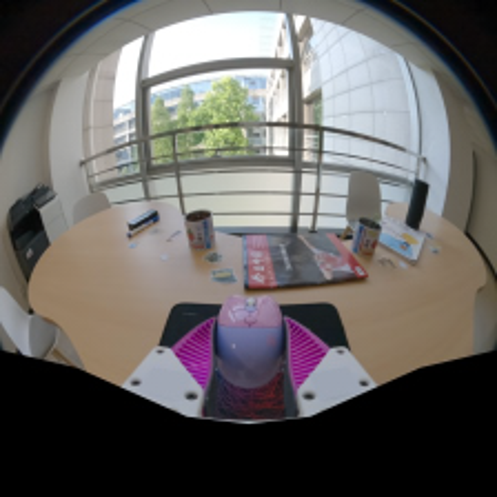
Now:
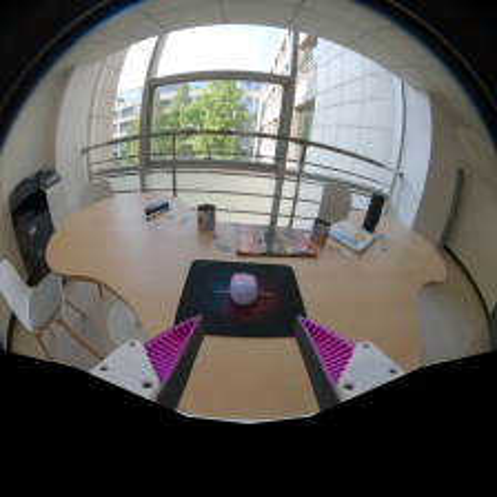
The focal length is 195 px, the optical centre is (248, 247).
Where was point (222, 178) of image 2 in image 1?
[233, 177]
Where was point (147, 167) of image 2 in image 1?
[149, 173]
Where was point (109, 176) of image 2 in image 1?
[110, 187]
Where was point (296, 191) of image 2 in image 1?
[317, 186]
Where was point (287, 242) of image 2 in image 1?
[322, 260]
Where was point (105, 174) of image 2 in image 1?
[106, 185]
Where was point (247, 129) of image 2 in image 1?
[254, 120]
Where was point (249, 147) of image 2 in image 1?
[260, 141]
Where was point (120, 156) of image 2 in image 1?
[119, 164]
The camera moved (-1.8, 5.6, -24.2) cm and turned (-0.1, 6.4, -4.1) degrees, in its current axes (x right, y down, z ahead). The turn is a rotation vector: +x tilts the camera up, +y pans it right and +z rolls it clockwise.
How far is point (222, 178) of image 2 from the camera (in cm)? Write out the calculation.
Same point in image 1: (233, 177)
Lens distortion: small
Without the rotation = (233, 177) rotated by (0.1, -6.4, 4.1) degrees = (216, 174)
Parallax in x = 216 - 222 = -6 px, too small to triangulate
Estimated depth: about 192.8 cm
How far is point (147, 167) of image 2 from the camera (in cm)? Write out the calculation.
Same point in image 1: (149, 173)
Lens distortion: too large to triangulate
Estimated depth: about 183.6 cm
